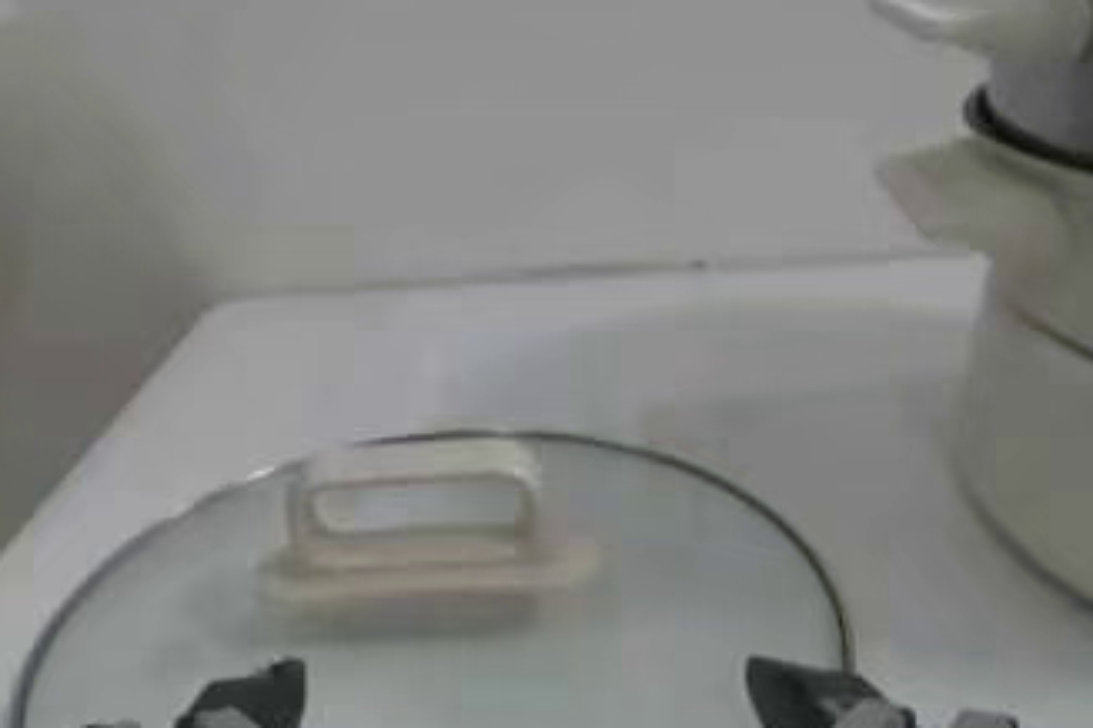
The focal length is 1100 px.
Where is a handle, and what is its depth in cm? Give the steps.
Position in the image: (970, 198)
Edges: (947, 243), (1005, 162)
Span in pixels = sqrt((1005 - 947)**2 + (243 - 162)**2) = 100 px
True span ~ 3.0 cm
Distance from the camera = focal length * true span / span in pixels = 1100 * 3.0 / 100 = 33.0 cm
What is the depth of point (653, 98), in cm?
66.3
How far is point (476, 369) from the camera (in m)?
0.594
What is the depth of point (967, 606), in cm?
37.4
